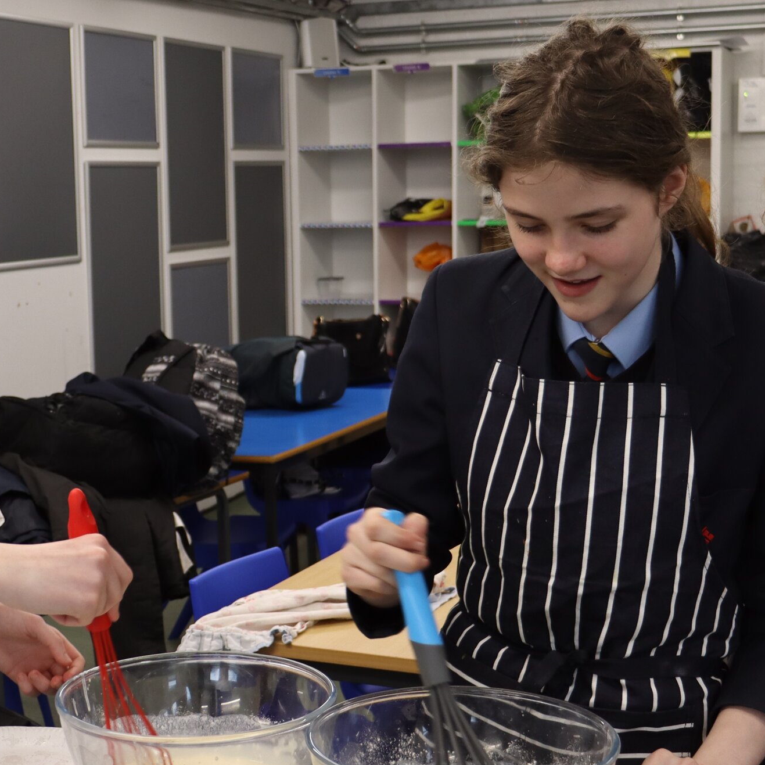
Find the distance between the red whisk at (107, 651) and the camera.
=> 5.1 ft
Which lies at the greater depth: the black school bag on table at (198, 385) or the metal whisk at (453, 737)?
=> The black school bag on table
